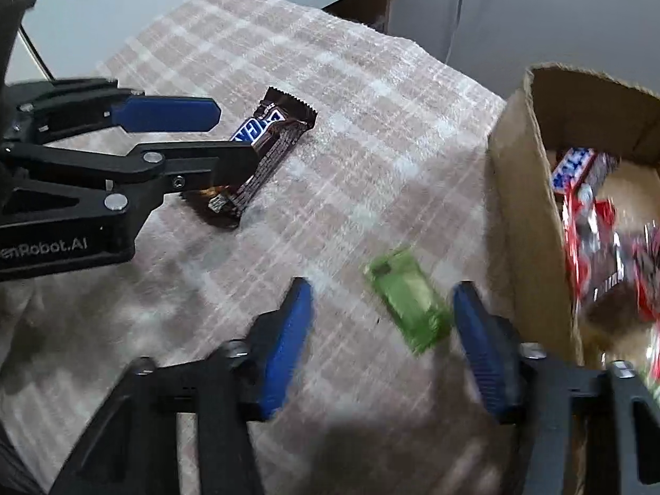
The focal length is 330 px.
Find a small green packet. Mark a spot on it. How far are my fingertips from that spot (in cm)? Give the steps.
Where the fingertips would meet: pixel (382, 293), depth: about 12.9 cm
Small green packet: pixel (409, 301), depth: about 14.3 cm
Forward = object depth - fingertip depth = 14.3 - 12.9 = 1.4 cm
Right of the fingertips: about 1.2 cm
Down from the fingertips: about 0.7 cm
Total distance = sqrt(forward^2 + right^2 + down^2) = sqrt(1.4^2 + 1.2^2 + 0.7^2) = 2.0 cm
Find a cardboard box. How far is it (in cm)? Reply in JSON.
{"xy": [525, 208], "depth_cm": 12.6}
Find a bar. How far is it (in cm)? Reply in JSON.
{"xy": [266, 145], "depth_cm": 15.5}
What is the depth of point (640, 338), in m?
0.10
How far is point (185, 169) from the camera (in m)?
0.10
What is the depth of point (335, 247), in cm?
15.2
